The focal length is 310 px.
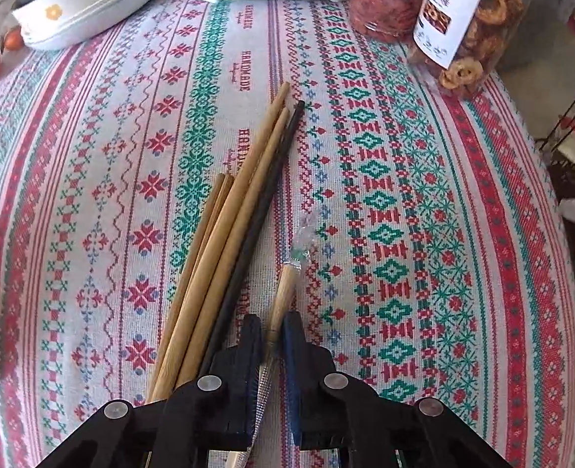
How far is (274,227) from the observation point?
14.0 cm

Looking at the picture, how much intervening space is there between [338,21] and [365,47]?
39 mm

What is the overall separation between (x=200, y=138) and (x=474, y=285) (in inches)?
6.34

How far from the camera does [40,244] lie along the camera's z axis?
13.7cm

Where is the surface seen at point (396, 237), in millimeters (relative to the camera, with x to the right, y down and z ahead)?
(51, 1, 137)

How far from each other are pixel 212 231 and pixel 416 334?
103mm

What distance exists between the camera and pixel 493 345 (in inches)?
4.59

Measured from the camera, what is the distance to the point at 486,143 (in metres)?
0.157

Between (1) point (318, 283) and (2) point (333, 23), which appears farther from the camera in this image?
(2) point (333, 23)

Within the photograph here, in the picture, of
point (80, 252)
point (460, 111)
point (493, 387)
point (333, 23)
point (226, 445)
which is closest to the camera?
point (226, 445)

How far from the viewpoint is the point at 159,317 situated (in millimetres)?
126

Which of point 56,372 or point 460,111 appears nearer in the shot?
point 56,372

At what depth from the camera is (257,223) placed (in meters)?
0.137

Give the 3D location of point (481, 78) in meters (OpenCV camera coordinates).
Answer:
(0.127, -0.102, 0.151)

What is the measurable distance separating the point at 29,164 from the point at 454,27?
28.6 cm

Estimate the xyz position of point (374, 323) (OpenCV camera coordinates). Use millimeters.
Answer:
(38, 38, 124)

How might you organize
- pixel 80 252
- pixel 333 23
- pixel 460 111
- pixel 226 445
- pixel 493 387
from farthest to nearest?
pixel 333 23
pixel 460 111
pixel 80 252
pixel 493 387
pixel 226 445

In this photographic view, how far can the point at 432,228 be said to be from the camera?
138 mm

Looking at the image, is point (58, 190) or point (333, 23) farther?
point (333, 23)

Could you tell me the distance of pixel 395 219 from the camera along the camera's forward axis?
14.1 centimetres

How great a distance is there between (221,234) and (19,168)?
0.177 meters

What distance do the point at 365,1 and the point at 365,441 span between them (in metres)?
0.237

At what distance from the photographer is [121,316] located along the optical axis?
126 mm
